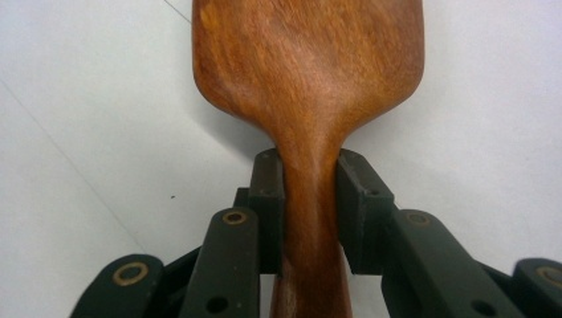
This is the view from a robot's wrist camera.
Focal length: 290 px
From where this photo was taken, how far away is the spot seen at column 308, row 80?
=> 3 in
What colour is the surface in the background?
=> White or pale grey.
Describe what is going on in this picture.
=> A dark two-sided gripper is around the handle of a smooth, reddish-brown wooden object with a wide, flat end, which looks like a spatula. Behind it is a plain, pale surface with a few thin lines and a small dark speck.
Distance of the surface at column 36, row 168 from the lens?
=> 6 in
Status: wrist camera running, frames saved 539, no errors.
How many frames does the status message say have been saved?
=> 539 frames
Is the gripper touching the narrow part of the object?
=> Yes, its jaws are on both sides of the narrow part.
